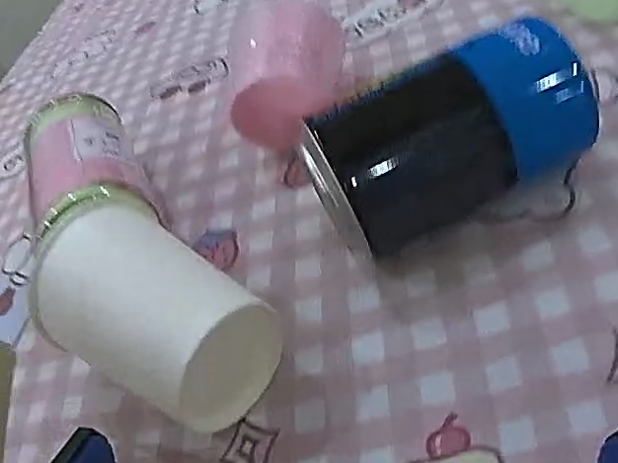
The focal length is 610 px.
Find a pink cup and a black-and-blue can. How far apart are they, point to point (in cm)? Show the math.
Pink cup: at (286, 56), depth ≈ 29.9 cm
Black-and-blue can: at (407, 158), depth ≈ 21.7 cm
Difference in the image plane ≈ 8.7 cm
Depth difference = 29.9 - 21.7 = 8.2 cm
Total distance = √(difference in the image plane² + depth difference²) = √(8.7² + 8.2²) = 12.0 cm
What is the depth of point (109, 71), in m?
0.503
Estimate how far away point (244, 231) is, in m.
0.300
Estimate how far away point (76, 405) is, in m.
0.261
